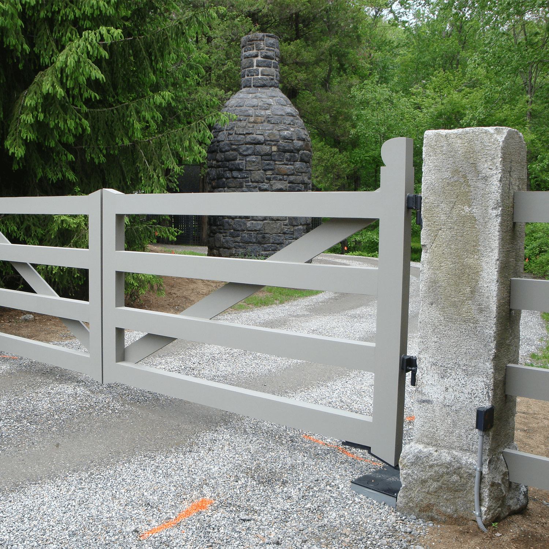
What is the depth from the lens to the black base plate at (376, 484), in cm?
251.0
